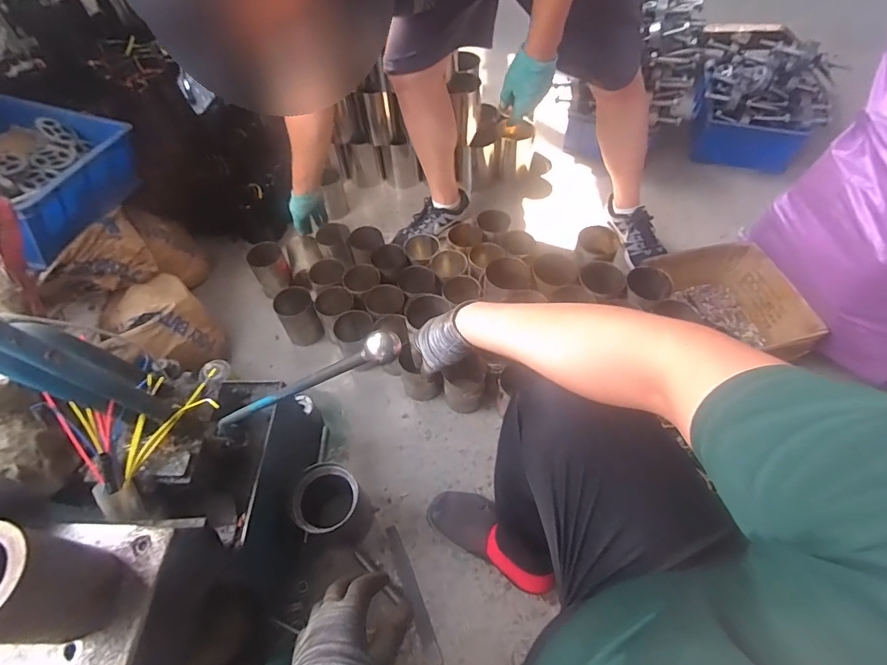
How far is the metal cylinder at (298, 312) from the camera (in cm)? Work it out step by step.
Edge pixels: (285, 289), (313, 344)
True size ≈ 15.7 cm
Size in pixels = √((313 - 285)² + (344 - 289)²) = 62 px
Focal length ≈ 460 px
Depth = focal length × true size / size in pixels = 460 × 15.7 / 62 = 116.5 cm
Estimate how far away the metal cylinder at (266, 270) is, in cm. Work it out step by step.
Edge pixels: (257, 243), (283, 289)
True size ≈ 14.4 cm
Size in pixels = √((283 - 257)² + (289 - 243)²) = 53 px
Depth = focal length × true size / size in pixels = 460 × 14.4 / 53 = 125.0 cm
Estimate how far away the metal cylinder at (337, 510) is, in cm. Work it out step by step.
Edge pixels: (331, 462), (331, 548)
True size ≈ 16.5 cm
Size in pixels = 548 - 462 = 86 px
Depth = focal length × true size / size in pixels = 460 × 16.5 / 86 = 88.3 cm
